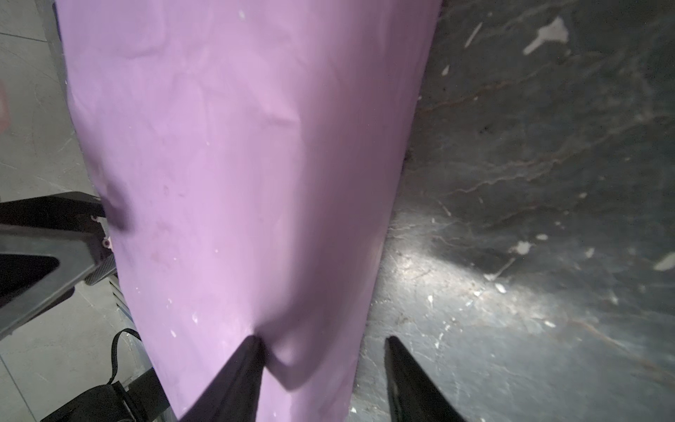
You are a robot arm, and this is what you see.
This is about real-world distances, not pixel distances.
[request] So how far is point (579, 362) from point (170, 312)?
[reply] 19.4 cm.
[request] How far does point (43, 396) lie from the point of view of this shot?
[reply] 49.9 cm.
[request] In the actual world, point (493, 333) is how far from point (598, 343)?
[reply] 3.4 cm.
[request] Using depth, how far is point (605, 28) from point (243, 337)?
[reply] 15.4 cm.
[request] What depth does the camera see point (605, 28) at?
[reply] 7.3 cm.
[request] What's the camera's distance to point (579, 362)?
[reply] 9.8 cm.
